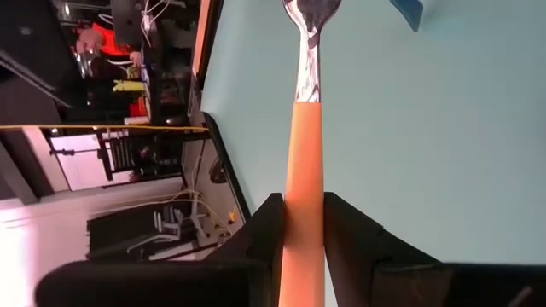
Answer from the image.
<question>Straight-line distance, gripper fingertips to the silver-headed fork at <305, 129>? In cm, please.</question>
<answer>approx. 3.1 cm</answer>
